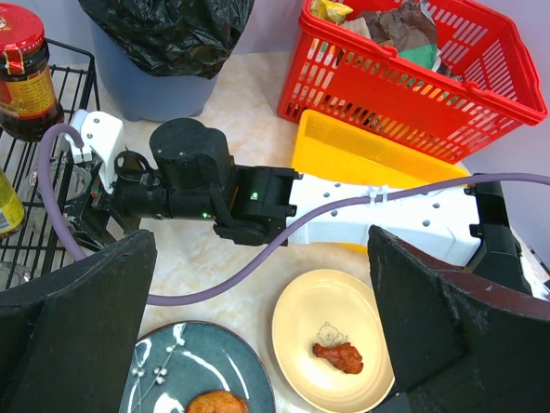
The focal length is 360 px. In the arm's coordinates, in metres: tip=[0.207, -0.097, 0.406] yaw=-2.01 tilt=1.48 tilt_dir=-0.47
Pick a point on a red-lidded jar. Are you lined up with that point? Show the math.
Red-lidded jar: pixel (2, 35)
Spot straight below the gripper: (178, 371)
Error right in the image ≈ -0.205 m
Error up in the image ≈ 0.220 m
Image right, in the arm's axes = (cos(yaw), sin(yaw)) = (cos(-2.01), sin(-2.01)) = (-0.425, -0.905)
Image up, in the arm's axes = (-sin(yaw), cos(yaw)) = (0.905, -0.425)
Move = error right · image right + error up · image up = -0.205 · (-0.425, -0.905) + 0.220 · (0.905, -0.425) = (0.286, 0.092) m
New position = tip + move = (0.207, -0.097) + (0.286, 0.092) = (0.493, -0.005) m
Distance to move = √(0.286² + 0.092²) = 0.300 m
Lined up (within 0.02 m)? 0.300 ≥ 0.02, so no
